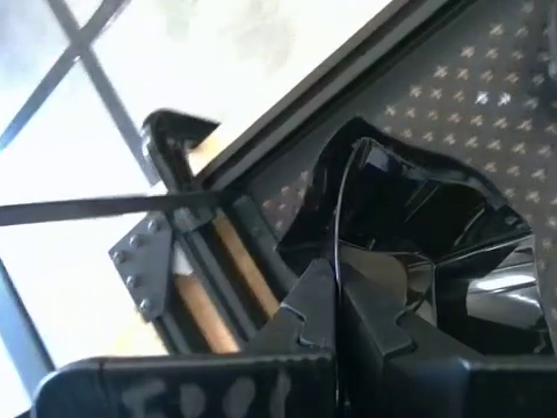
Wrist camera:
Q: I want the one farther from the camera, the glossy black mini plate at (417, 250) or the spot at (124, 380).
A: glossy black mini plate at (417, 250)
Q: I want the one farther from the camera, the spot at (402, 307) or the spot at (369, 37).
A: spot at (369, 37)
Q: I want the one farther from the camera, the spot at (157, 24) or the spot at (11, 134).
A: spot at (11, 134)
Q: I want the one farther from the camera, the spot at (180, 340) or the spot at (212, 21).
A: spot at (212, 21)
